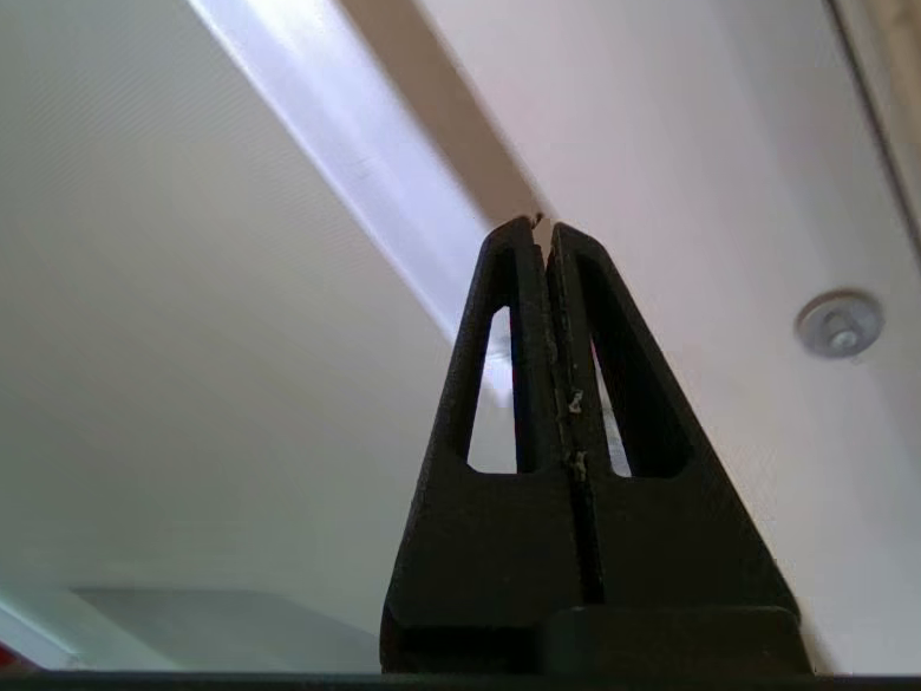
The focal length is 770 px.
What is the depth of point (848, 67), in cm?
40.7
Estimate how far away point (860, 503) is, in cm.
60.0
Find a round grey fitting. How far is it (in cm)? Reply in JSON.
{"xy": [838, 324], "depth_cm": 50.3}
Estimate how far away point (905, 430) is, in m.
0.550
